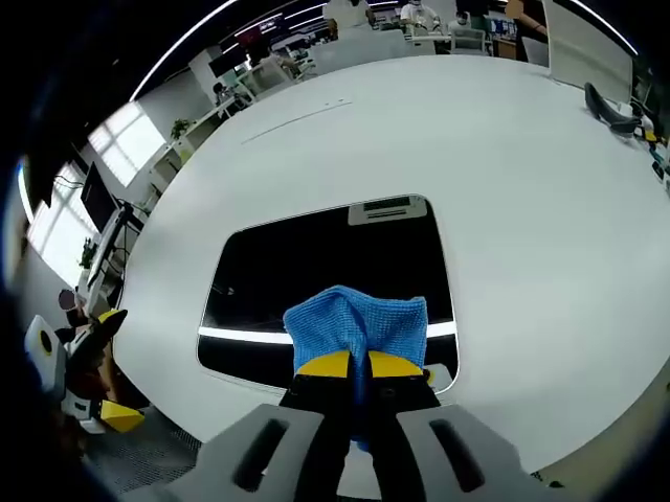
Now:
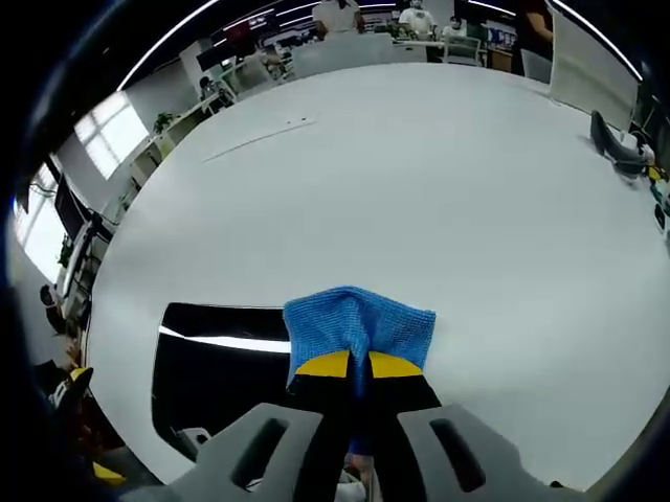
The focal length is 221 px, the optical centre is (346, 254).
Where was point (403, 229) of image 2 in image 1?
[435, 158]
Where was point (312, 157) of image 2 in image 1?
[353, 125]
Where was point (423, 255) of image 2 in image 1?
[452, 171]
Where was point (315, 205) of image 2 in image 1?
[364, 150]
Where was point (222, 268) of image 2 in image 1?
[287, 198]
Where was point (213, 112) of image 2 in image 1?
[229, 115]
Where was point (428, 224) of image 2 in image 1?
[452, 155]
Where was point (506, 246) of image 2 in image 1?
[511, 167]
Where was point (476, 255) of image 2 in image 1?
[490, 171]
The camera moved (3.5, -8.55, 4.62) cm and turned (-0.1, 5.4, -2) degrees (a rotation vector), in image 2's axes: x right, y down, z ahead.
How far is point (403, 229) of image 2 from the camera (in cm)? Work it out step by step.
In image 1: (435, 158)
Lens distortion: too large to triangulate
Depth ≈ 18.1 cm
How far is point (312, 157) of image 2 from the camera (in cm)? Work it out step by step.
In image 1: (353, 125)
Lens distortion: too large to triangulate
Depth ≈ 27.7 cm
